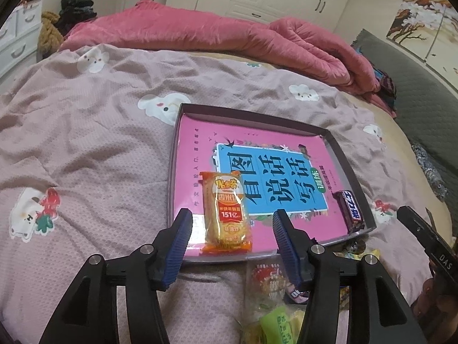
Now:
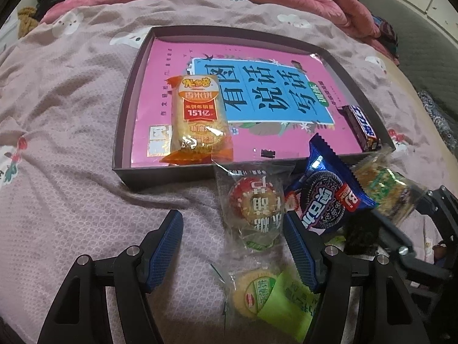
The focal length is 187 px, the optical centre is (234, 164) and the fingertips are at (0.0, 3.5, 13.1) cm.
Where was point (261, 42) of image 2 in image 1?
[275, 126]
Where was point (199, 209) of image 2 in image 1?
[227, 283]
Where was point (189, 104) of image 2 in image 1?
[222, 206]
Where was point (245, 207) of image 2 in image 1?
[264, 286]
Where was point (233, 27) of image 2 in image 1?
[252, 109]
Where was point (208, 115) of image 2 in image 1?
[236, 216]
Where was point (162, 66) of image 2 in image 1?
[191, 150]
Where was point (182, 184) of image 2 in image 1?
[217, 267]
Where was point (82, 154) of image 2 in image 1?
[129, 232]
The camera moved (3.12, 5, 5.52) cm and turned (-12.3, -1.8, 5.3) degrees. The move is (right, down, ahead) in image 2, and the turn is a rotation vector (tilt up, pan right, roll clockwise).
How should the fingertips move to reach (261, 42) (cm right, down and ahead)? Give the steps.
In image 1: (275, 126)
Lens distortion: too large to triangulate
Depth ≈ 25.5 cm
Right of the camera ≈ 4.5 cm
Down from the camera ≈ -19.7 cm
From the fingertips = (right, down, depth) - fingertips = (4.5, -19.7, 25.5) - (0.0, 3.5, 13.1) = (4.5, -23.2, 12.4) cm
Would the fingertips close on that exact spot? no
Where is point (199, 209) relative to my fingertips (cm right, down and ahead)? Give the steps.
In image 1: (227, 283)
Lens distortion: noticeable, but triangulation still works here
With the camera's turn undone = (227, 283) rotated by (12.3, 1.8, -5.3) degrees = (241, 233)
Shift in x = 241 - 199 = 42 px
Pixels from centre = 241 - 234 = 7 px
Depth = (focal length * move right - pixels from centre * move ahead) / shift = (187 * 3.12 - 7 * 5.52) / 42 = (583.44 - 38.64) / 42 = 544.8 / 42 = 13.0 cm
Right of the camera = (x - centre x) * depth / focal length = (199 - 234) * 13.0 / 187 = -2.4 cm
Down from the camera = (y - centre y) * depth / focal length = (209 - 164) * 13.0 / 187 = 3.1 cm
From the fingertips = (right, down, depth) - fingertips = (-2.4, 3.1, 13.0) - (0.0, 3.5, 13.1) = (-2.4, -0.4, -0.1) cm
Would the fingertips close on that exact spot? maybe
